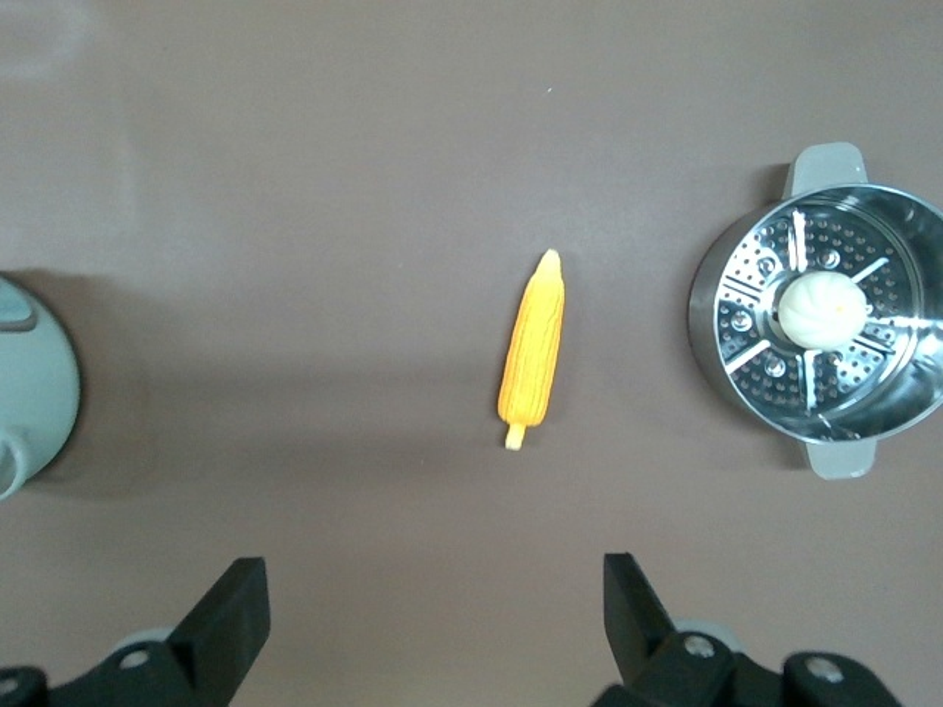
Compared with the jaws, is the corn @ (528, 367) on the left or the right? right
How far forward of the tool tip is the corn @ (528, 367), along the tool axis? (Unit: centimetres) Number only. 41.7
